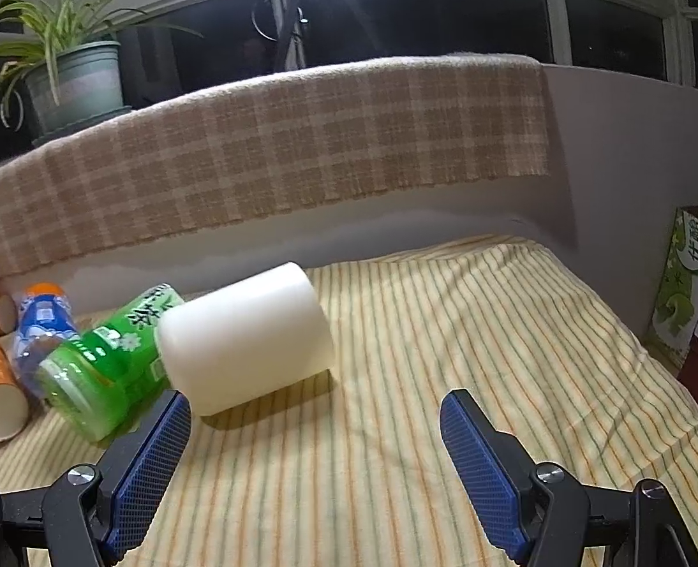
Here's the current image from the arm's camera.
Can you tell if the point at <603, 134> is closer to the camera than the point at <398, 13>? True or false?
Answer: true
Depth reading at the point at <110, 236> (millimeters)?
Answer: 348 mm.
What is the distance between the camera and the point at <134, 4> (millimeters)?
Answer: Approximately 753 mm.
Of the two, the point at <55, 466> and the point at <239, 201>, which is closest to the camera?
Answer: The point at <55, 466> is nearer the lens.
